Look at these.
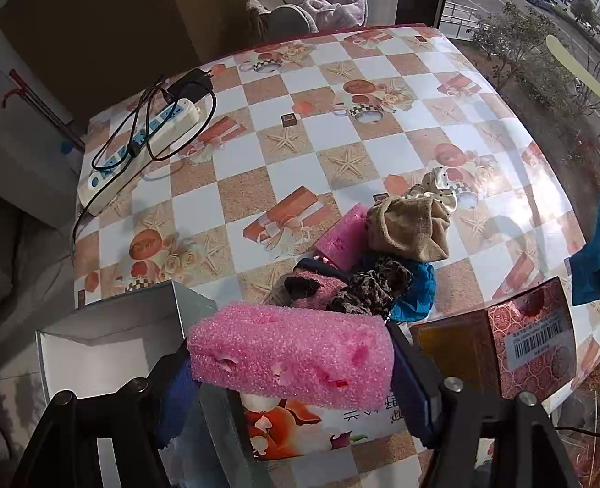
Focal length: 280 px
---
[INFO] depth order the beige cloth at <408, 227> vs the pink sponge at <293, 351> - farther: beige cloth
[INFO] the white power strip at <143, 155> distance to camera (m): 0.355
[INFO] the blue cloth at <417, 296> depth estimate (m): 0.253
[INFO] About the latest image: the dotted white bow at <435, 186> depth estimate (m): 0.269
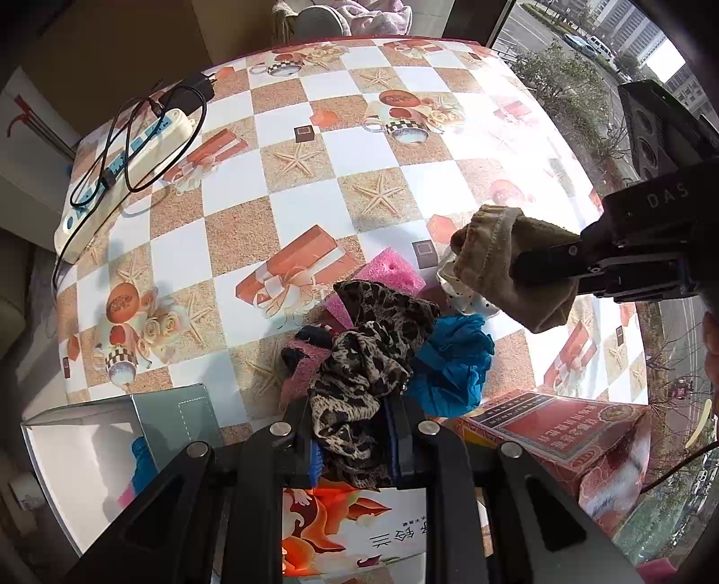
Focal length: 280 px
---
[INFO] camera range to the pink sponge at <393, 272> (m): 0.212
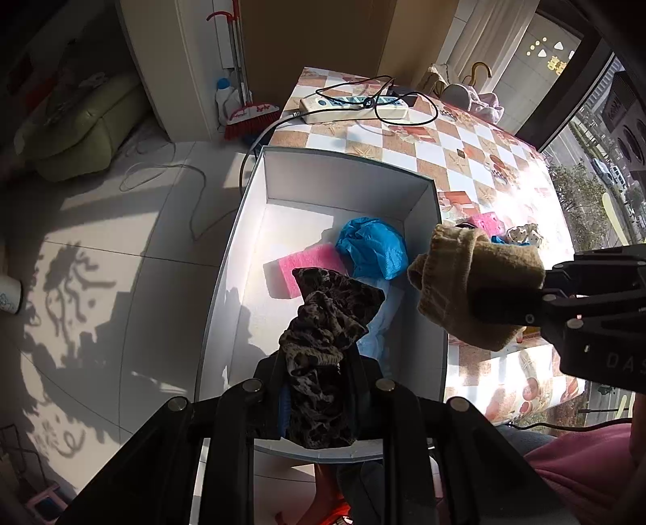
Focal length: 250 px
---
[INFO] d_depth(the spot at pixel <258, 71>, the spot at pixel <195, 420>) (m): 0.784
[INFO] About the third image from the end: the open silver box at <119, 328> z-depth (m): 0.278
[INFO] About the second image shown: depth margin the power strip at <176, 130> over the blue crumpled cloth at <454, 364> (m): 0.032
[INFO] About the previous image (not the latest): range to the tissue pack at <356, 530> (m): 0.135
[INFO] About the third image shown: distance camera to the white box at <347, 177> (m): 0.283
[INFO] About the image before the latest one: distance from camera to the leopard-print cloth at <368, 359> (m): 0.105
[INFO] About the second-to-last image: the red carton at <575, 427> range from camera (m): 0.108
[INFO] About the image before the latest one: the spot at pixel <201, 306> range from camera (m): 0.216
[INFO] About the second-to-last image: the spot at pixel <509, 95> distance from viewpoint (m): 0.290
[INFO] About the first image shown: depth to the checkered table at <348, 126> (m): 0.366
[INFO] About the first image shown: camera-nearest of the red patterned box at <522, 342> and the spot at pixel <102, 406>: spot at pixel <102, 406>
